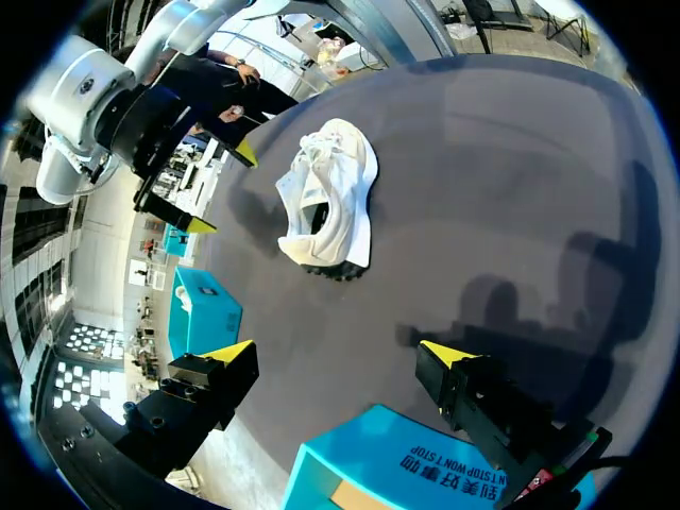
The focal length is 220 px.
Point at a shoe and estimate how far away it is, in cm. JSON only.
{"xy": [330, 203], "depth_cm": 27.8}
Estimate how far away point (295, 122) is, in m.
0.57
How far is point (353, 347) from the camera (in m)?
0.31
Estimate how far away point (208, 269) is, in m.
0.77
